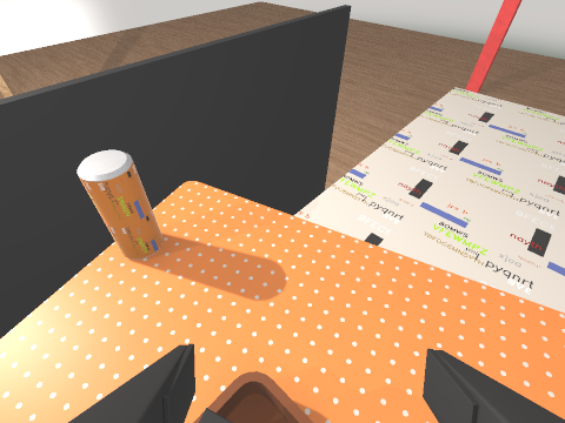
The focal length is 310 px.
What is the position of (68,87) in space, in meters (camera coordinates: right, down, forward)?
(-0.323, -0.187, 0.454)

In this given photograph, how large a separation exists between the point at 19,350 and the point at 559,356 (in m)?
0.541

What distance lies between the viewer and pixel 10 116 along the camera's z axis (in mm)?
418

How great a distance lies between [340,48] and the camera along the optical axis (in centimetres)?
93.3

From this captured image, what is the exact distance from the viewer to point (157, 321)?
0.327m

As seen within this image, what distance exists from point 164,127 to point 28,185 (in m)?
0.247

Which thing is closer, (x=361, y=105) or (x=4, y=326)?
(x=4, y=326)

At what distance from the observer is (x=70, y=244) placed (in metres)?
0.575

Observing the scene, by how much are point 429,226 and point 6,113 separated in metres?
0.610

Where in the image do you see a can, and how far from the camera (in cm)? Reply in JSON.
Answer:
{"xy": [121, 202], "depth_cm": 31.8}

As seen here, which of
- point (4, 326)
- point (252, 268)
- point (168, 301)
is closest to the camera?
point (168, 301)

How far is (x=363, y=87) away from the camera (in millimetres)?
2664

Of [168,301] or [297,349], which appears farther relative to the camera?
[168,301]

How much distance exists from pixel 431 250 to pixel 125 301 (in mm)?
383

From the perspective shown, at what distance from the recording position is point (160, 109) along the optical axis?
1.915 ft

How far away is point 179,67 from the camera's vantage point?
0.572 meters

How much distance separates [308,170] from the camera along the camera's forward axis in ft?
3.786

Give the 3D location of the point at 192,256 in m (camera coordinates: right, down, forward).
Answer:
(-0.116, 0.058, 0.390)
